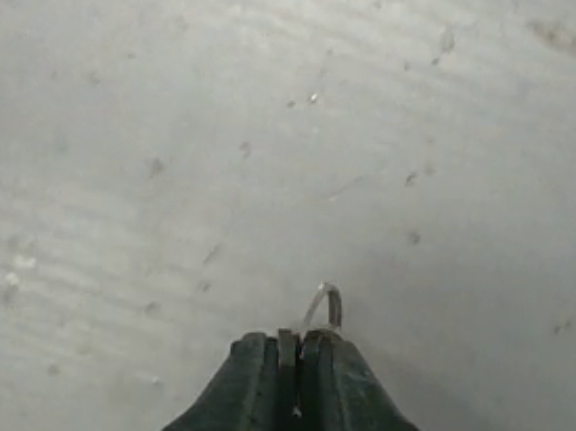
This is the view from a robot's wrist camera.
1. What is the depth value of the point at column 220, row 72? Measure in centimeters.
17.5
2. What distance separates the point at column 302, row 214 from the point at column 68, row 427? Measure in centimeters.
6.4
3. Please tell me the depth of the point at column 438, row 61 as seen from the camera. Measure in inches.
6.7
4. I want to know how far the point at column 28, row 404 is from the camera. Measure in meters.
0.184
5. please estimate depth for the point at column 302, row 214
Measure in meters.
0.175
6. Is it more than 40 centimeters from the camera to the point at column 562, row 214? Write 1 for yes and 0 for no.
0
